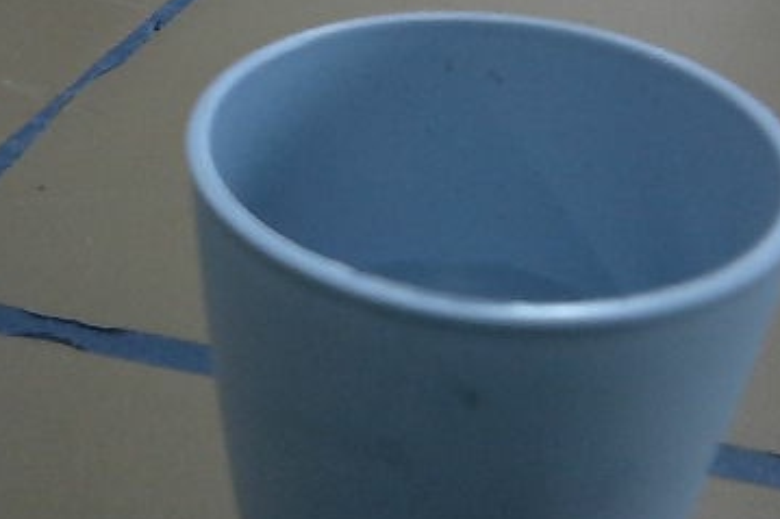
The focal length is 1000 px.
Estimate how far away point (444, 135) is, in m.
0.17
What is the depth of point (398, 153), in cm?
17.0
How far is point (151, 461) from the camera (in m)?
0.22
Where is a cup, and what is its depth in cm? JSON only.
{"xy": [498, 242], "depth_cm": 17.8}
